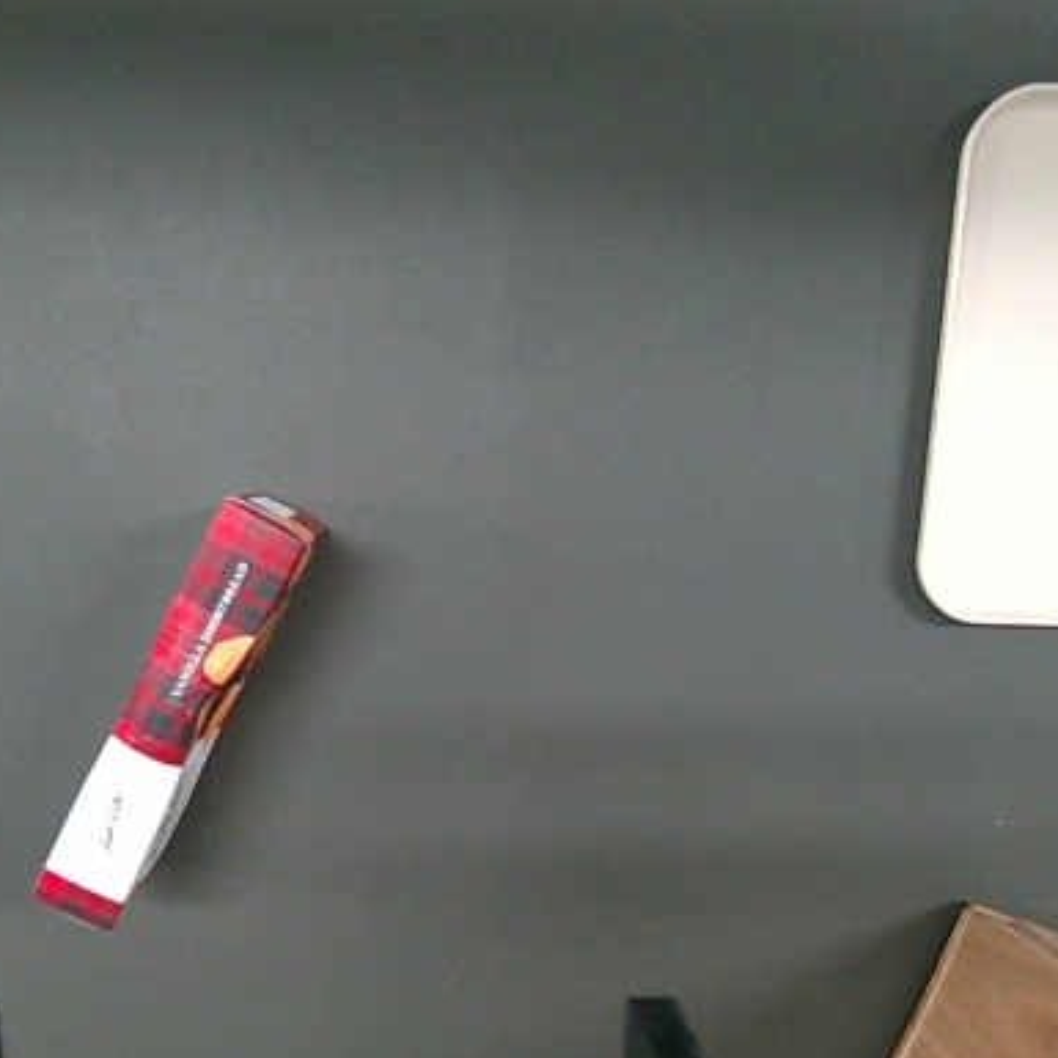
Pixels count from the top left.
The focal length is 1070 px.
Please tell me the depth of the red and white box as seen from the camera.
Roughly 46.4 cm.

